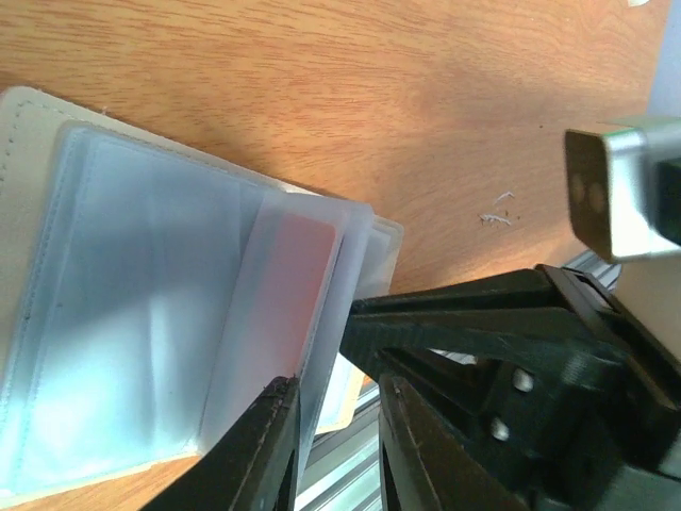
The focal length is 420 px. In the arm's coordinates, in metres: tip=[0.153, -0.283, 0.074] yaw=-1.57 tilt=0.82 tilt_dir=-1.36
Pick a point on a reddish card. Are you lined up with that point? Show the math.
Reddish card: at (285, 289)
Going straight down, the gripper lands at: (200, 313)
Gap right in the image: about 0.015 m
Gap up in the image: about 0.013 m
Image right, in the arm's axes = (cos(yaw), sin(yaw)) = (cos(-1.57), sin(-1.57)) = (0.001, -1.000)
Image up, in the arm's axes = (-sin(yaw), cos(yaw)) = (1.000, 0.001)
Move = gap right * image right + gap up * image up = 0.015 * (0.001, -1.000) + 0.013 * (1.000, 0.001) = (0.013, -0.015) m
Target = tip + move = (0.153, -0.283) + (0.013, -0.015) = (0.166, -0.298) m
Distance to move = sqrt(0.013^2 + (-0.015)^2) = 0.01985 m
Lined up (within 0.02 m)? 0.01985 < 0.02, so yes
